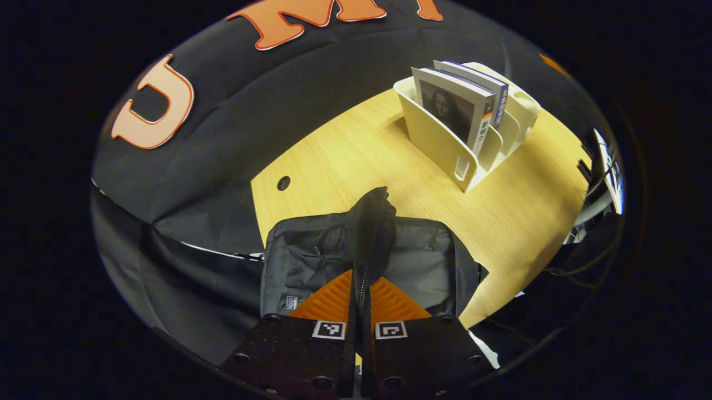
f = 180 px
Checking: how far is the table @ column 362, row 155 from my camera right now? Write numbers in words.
forty-nine centimetres
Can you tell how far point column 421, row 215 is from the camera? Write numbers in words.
thirty-six centimetres
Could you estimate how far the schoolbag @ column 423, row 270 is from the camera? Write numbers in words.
twenty-nine centimetres
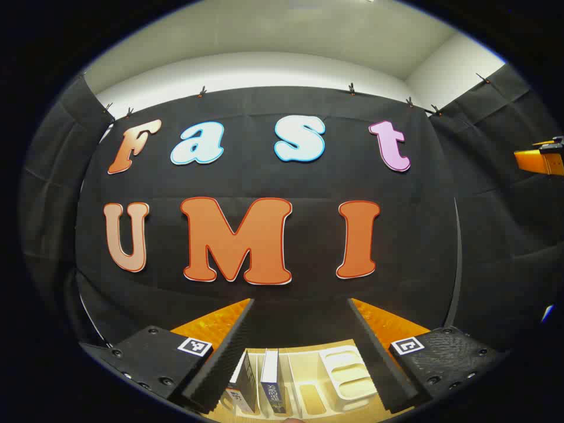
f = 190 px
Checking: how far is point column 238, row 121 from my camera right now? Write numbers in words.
sixty-five centimetres
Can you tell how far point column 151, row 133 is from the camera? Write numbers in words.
sixty-five centimetres
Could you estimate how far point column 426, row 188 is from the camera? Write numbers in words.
sixty-one centimetres
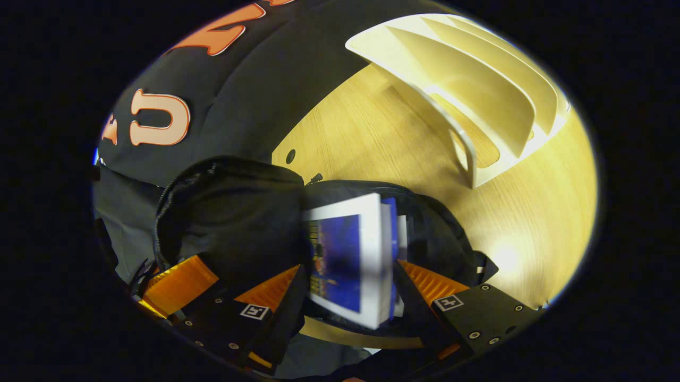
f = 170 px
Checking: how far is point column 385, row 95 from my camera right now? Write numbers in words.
thirty-one centimetres
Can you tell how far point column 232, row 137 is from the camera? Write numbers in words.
fifty centimetres
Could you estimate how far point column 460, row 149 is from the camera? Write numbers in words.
twenty centimetres
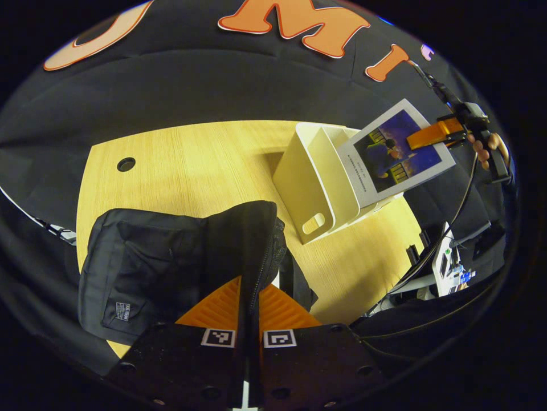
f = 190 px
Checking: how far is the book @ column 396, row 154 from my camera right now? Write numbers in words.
twenty-nine centimetres
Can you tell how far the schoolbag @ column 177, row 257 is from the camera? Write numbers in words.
twenty-nine centimetres
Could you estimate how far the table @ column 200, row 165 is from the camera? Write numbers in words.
forty-six centimetres
